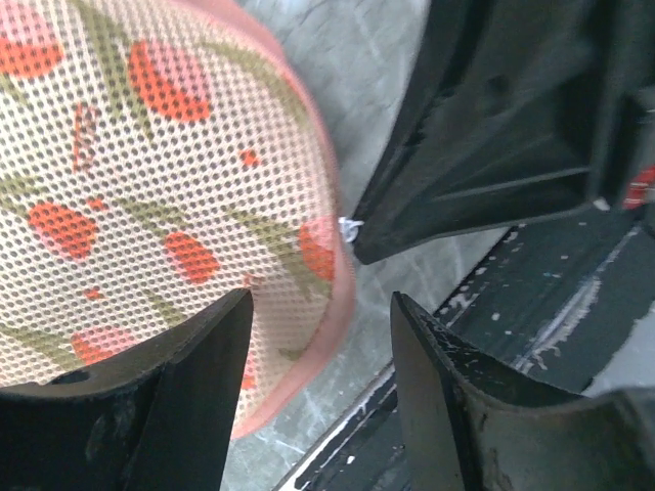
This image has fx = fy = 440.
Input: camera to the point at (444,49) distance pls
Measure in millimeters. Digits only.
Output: 114
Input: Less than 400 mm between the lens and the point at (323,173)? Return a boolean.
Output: true
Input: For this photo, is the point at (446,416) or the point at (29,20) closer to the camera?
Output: point at (446,416)
